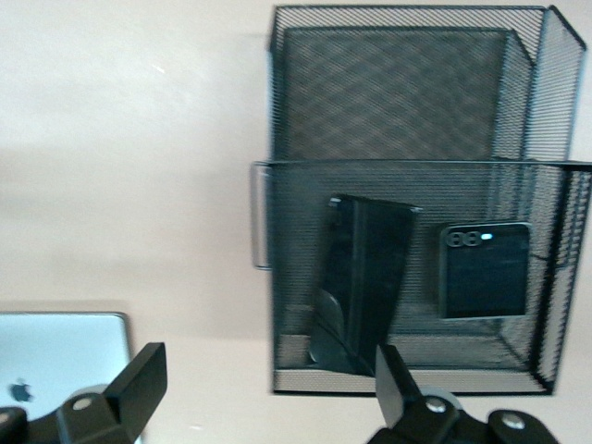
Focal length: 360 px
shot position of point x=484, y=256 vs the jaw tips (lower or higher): Higher
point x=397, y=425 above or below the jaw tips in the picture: Below
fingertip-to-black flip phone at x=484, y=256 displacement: Right 16.3 cm, up 1.8 cm, forward 12.7 cm
